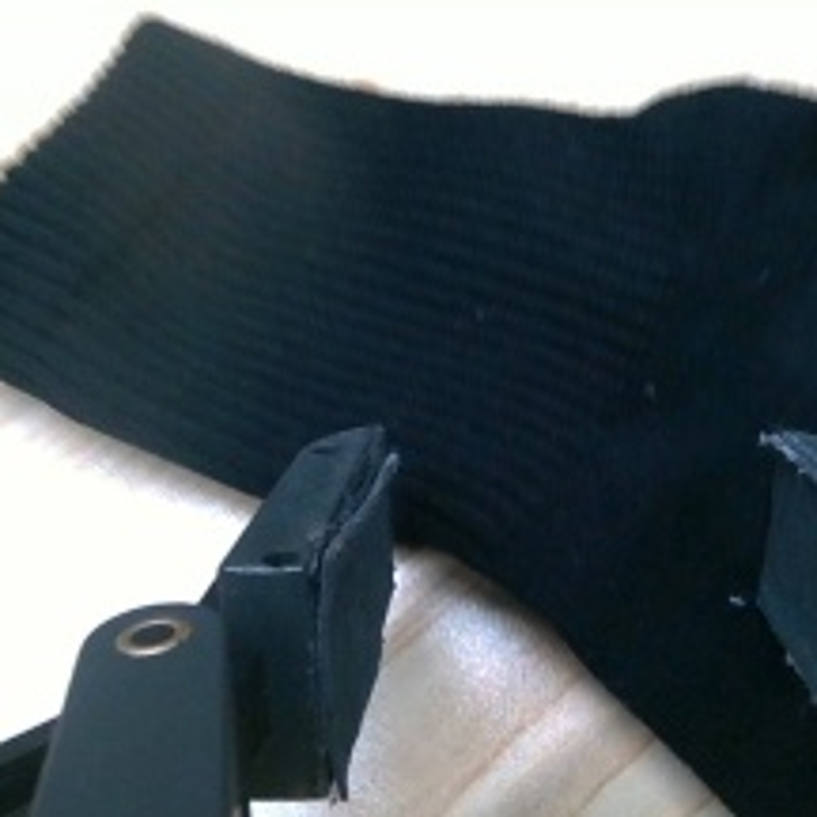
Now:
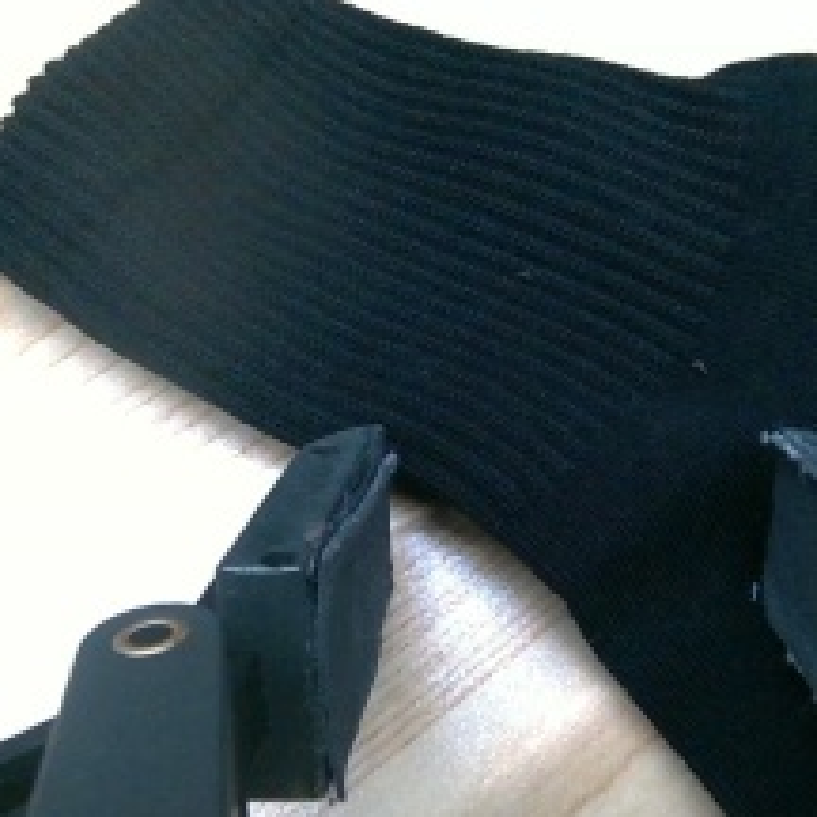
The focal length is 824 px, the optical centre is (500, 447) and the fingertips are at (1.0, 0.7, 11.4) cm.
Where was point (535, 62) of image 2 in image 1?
[469, 112]
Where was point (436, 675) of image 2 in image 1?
[432, 694]
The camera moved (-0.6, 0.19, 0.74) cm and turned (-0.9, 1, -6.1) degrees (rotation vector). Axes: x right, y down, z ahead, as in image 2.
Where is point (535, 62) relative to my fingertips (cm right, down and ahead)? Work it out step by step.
Match in image 1: (469, 112)
Lens distortion: small
With the camera's turn undone = (469, 112) rotated by (0.9, -1, 6.1) degrees = (491, 95)
Parallax in x = 491 − 535 = -44 px
Pixels from centre = 491 − 500 = -9 px
Depth = (focal length × move right − pixels from centre × move ahead) ÷ parallax = (824 × (-0.6) − (-9) × 0.74) ÷ (-44) = (-494.4 − (-6.66)) ÷ (-44) = -487.74 ÷ (-44) = 11.1 cm
Right of the camera = (x − centre x) × depth ÷ focal length = (535 − 500) × 11.1 ÷ 824 = 0.5 cm
Down from the camera = (y − centre y) × depth ÷ focal length = (62 − 447) × 11.1 ÷ 824 = -5.2 cm
Offset = (right, down, depth) − fingertips = (0.5, -5.2, 11.1) − (1.0, 0.7, 11.4) = (-0.5, -5.9, -0.3) cm
Between the fingers? no
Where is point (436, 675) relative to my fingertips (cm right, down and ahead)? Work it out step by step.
Match in image 1: (432, 694)
Lens distortion: small
With the camera's turn undone = (432, 694) rotated by (0.9, -1, 6.1) degrees = (393, 671)
Parallax in x = 393 − 436 = -43 px
Pixels from centre = 393 − 500 = -107 px
Depth = (focal length × move right − pixels from centre × move ahead) ÷ parallax = (824 × (-0.6) − (-107) × 0.74) ÷ (-43) = (-494.4 − (-79.18)) ÷ (-43) = -415.22 ÷ (-43) = 9.7 cm
Right of the camera = (x − centre x) × depth ÷ focal length = (436 − 500) × 9.7 ÷ 824 = -0.8 cm
Down from the camera = (y − centre y) × depth ÷ focal length = (675 − 447) × 9.7 ÷ 824 = 2.7 cm
Offset = (right, down, depth) − fingertips = (-0.8, 2.7, 9.7) − (1.0, 0.7, 11.4) = (-1.8, 2.0, -1.7) cm
Between the fingers? maybe
